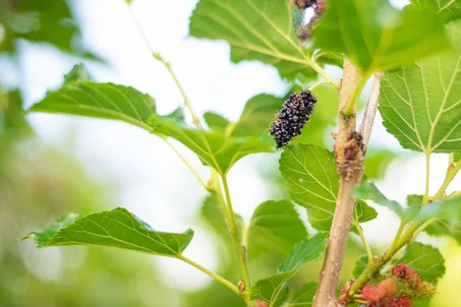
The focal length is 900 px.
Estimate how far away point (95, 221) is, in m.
0.336
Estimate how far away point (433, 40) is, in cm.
27.5
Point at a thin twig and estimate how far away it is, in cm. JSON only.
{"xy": [167, 68], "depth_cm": 37.6}
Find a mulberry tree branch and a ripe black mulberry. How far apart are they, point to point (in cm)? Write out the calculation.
Mulberry tree branch: pixel (370, 111), depth: about 34.5 cm
Ripe black mulberry: pixel (292, 117), depth: about 34.8 cm
Difference across the image: about 3.0 cm
Depth difference = 34.8 - 34.5 = 0.3 cm
Straight-line distance = sqrt(difference across the image^2 + depth difference^2) = sqrt(3.0^2 + 0.3^2) = 3.0 cm
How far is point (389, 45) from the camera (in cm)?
28.3
